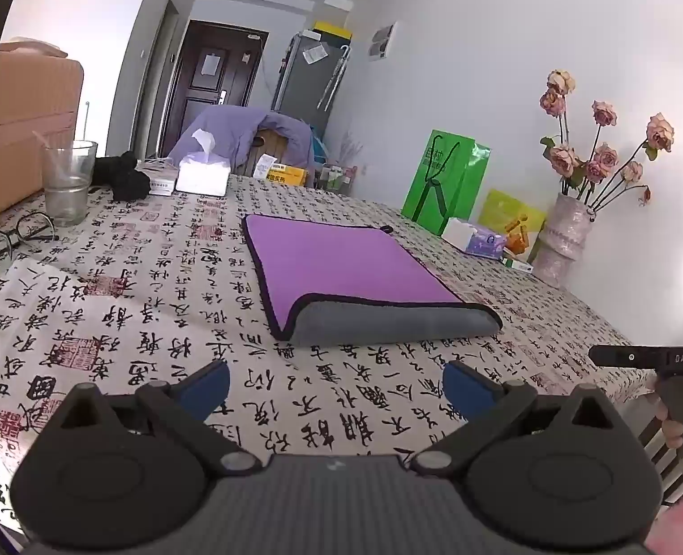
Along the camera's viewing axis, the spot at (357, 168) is 237.8 cm out.
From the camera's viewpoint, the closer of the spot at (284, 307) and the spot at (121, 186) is the spot at (284, 307).
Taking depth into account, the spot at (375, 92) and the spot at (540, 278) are 200.6 cm apart.
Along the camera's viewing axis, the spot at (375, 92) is 222.4 cm out.
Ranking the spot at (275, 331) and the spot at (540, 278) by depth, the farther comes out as the spot at (540, 278).
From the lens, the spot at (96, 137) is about 209.7 cm away.
